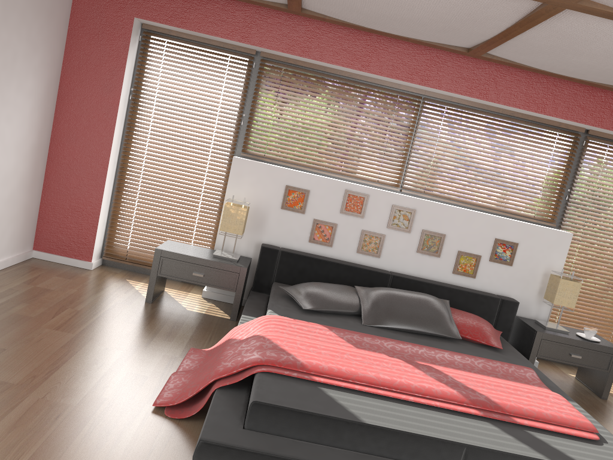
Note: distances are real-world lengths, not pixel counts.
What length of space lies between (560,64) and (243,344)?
113 inches

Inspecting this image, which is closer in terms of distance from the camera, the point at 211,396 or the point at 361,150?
the point at 211,396

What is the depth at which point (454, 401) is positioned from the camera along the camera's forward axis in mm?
2557

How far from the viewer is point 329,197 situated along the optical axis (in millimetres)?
4363

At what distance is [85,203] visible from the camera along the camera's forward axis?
14.5 ft

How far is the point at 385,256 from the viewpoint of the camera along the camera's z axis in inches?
175

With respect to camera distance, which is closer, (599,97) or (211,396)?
(211,396)

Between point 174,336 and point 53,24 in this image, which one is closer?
point 174,336

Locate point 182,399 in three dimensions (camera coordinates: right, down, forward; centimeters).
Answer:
(-59, 81, 253)

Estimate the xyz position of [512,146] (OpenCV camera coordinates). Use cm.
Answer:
(178, -72, 459)

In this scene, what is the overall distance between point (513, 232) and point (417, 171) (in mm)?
955

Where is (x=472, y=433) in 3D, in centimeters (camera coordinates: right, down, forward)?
(73, 89, 233)

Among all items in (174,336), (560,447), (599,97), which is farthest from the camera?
(599,97)

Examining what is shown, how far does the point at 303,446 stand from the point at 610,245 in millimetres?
3856

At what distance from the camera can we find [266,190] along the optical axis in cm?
435

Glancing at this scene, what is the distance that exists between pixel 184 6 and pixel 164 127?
3.22 feet

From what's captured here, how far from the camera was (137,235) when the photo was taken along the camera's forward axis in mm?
4719

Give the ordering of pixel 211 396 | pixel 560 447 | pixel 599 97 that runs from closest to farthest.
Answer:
pixel 560 447
pixel 211 396
pixel 599 97

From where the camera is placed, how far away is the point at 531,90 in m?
4.37

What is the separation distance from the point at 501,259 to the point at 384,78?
1797 millimetres

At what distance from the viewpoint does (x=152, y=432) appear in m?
2.34

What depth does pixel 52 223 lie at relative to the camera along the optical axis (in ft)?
14.6

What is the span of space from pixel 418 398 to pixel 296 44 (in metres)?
2.96
